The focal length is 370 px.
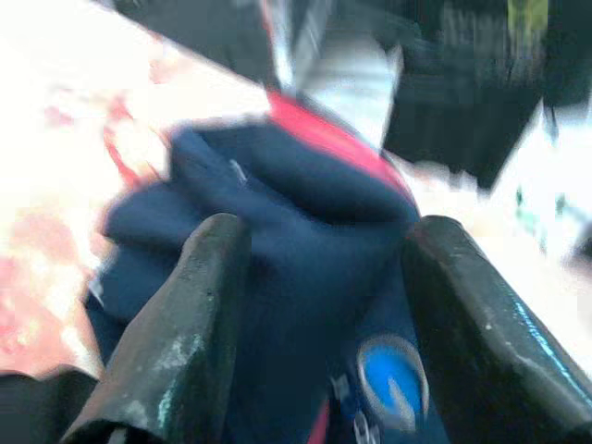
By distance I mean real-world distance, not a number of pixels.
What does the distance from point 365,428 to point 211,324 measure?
0.256 ft

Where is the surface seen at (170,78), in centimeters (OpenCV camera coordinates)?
(-10.6, -12.8, 31.7)

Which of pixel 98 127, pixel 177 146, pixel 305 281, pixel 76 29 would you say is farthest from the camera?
pixel 76 29

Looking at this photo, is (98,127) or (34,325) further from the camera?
(98,127)

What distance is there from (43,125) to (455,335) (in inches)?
12.32

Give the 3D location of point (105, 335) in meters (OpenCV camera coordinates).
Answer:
(-0.068, 0.040, 0.133)

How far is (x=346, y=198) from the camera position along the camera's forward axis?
0.435 ft

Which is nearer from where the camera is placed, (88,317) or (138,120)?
(88,317)

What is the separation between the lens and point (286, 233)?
117 millimetres

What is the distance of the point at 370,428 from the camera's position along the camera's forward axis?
0.11 meters

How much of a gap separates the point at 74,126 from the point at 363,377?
0.27 meters

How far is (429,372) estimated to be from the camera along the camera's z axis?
0.08 metres

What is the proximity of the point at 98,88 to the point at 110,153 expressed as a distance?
0.10m

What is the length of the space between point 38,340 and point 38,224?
0.247ft

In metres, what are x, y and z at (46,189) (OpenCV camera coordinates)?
(-0.151, -0.023, 0.225)

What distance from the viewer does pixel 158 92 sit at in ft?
0.98

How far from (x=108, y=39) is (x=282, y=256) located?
385 millimetres

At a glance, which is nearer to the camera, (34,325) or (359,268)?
(359,268)

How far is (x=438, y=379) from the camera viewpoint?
7.3cm

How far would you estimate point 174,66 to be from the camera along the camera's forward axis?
1.088ft

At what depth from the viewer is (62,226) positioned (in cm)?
20.4

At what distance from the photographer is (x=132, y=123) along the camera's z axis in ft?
0.89

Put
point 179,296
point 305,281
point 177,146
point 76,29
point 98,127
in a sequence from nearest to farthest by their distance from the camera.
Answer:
point 179,296 < point 305,281 < point 177,146 < point 98,127 < point 76,29
